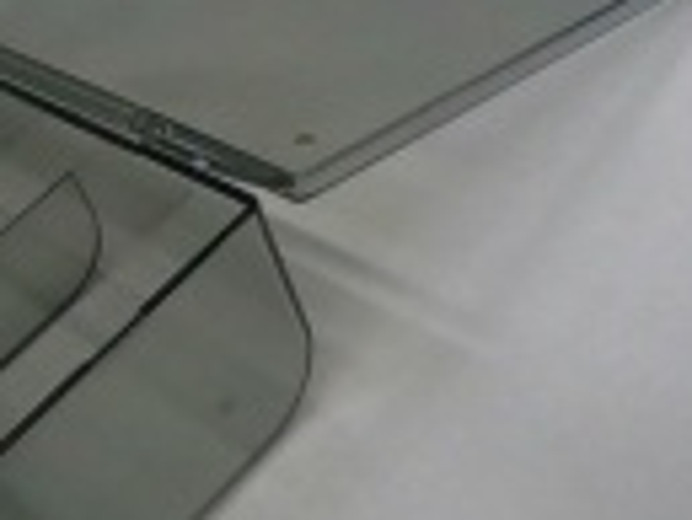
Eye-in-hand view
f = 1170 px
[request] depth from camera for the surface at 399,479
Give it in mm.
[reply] 188 millimeters
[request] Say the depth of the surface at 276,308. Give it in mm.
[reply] 183 millimeters
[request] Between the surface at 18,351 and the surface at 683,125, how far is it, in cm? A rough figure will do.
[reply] 13 centimeters
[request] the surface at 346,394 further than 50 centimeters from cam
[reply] No
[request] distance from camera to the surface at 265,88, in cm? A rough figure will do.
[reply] 27 centimeters
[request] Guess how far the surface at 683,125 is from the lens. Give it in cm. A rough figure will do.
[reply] 22 centimeters
